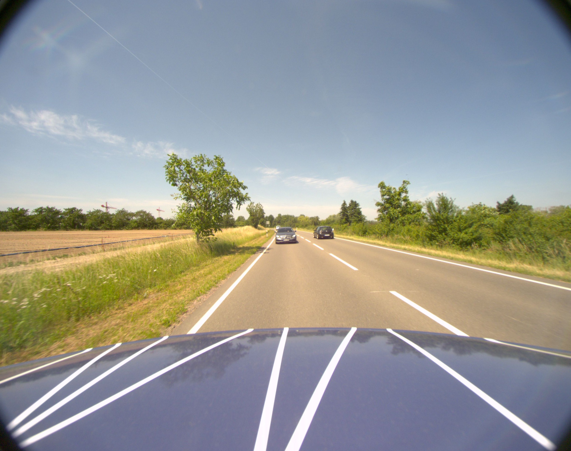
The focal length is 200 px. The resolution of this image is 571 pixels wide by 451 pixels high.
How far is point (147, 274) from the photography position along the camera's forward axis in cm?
636

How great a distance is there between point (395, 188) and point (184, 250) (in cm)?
1998

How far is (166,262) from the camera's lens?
8.39 m

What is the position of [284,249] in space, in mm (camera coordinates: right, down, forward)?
(-154, 1529, 14333)

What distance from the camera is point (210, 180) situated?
10996mm

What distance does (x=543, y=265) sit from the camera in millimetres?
7124

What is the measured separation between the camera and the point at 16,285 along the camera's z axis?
4542 mm

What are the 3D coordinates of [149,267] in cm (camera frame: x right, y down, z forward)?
(-480, 140, 701)

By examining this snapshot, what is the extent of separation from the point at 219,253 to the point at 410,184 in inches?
731

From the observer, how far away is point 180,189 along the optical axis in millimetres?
10912

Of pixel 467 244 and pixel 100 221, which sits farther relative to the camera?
pixel 100 221

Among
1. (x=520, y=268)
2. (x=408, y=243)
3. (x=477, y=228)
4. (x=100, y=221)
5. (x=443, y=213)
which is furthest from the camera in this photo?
(x=100, y=221)

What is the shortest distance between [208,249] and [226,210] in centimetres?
285

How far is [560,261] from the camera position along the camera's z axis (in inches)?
268

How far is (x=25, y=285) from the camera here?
4.30 meters

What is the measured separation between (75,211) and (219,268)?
228 feet

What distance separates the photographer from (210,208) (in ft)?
38.3

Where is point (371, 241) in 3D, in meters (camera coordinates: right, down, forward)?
(7.19, 1.20, 16.93)

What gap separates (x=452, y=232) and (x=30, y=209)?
83.3m

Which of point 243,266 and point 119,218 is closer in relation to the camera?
point 243,266

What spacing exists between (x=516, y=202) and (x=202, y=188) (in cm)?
7232

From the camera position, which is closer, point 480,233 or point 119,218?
point 480,233

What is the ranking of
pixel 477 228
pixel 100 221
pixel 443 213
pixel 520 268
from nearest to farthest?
pixel 520 268, pixel 477 228, pixel 443 213, pixel 100 221
